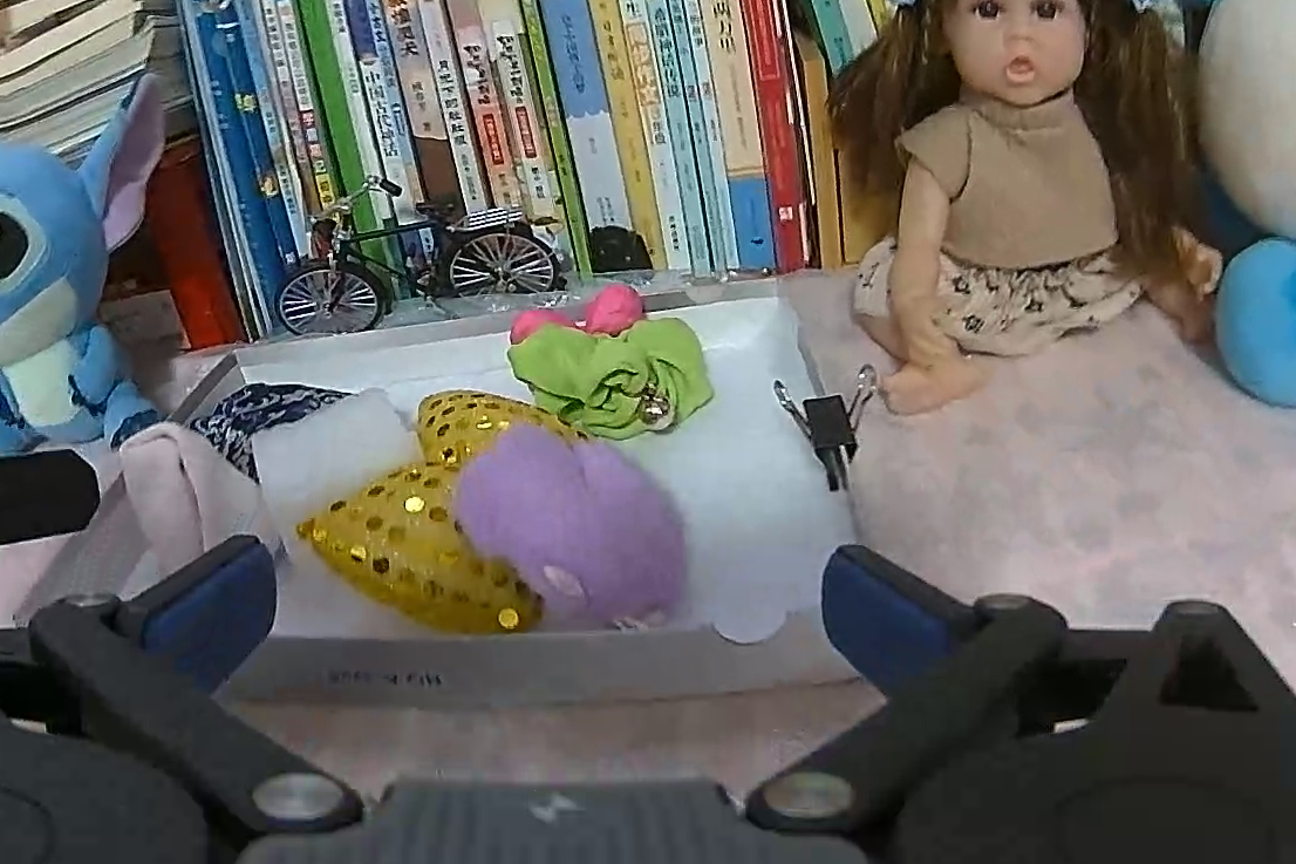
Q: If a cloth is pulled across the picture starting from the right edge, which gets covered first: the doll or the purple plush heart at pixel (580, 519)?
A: The doll
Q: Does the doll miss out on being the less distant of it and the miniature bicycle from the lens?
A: No
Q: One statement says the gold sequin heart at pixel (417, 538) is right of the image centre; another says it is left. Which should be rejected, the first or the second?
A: The first
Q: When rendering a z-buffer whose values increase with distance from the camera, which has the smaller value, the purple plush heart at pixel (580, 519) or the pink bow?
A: The purple plush heart
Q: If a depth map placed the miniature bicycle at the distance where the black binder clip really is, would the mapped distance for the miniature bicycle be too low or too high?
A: Too low
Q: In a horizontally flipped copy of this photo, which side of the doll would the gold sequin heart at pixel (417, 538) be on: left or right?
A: Right
